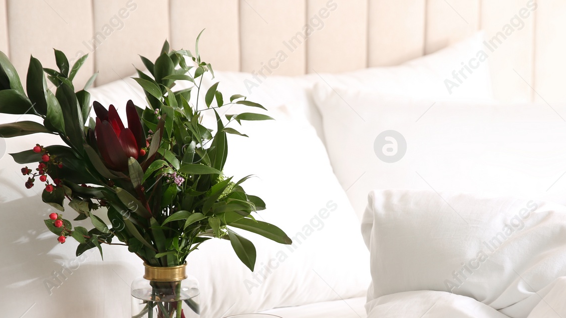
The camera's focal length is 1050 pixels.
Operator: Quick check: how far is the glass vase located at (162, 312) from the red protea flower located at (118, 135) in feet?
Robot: 0.7 feet
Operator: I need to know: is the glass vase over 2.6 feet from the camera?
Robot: yes
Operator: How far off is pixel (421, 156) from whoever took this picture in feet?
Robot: 6.0 feet
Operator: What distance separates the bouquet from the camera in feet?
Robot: 4.1 feet
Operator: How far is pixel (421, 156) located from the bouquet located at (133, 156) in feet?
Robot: 2.3 feet
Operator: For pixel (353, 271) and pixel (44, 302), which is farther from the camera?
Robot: pixel (353, 271)
